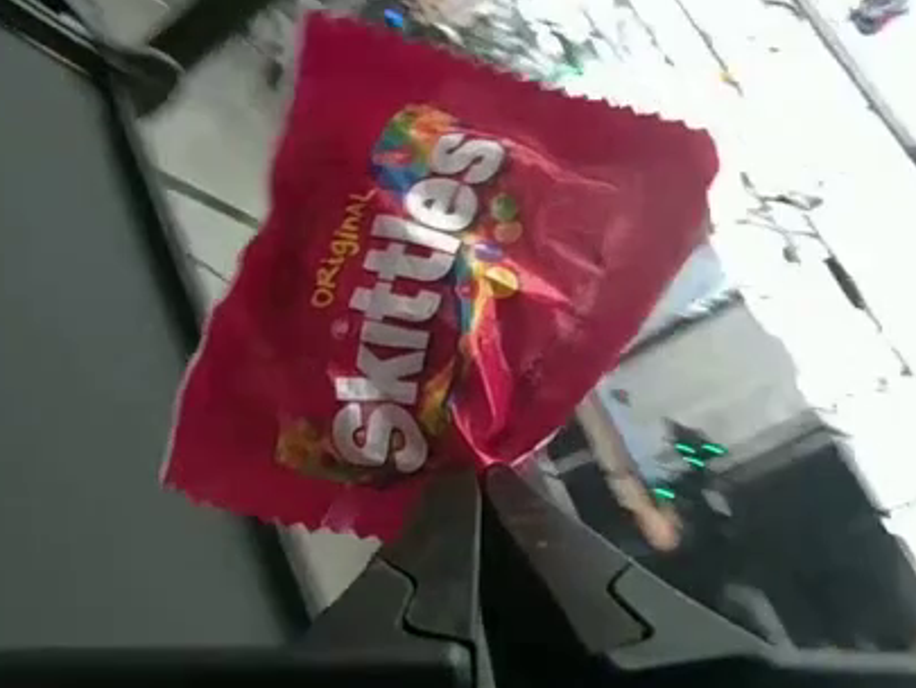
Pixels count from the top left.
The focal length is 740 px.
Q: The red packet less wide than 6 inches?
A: Yes.
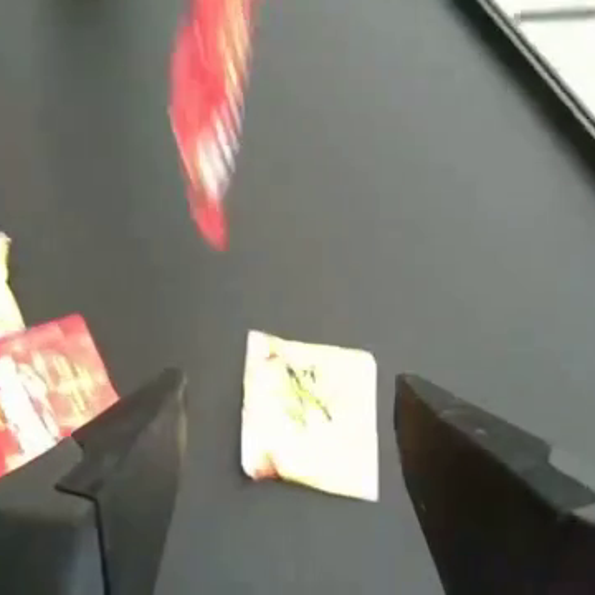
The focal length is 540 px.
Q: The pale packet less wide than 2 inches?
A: No.
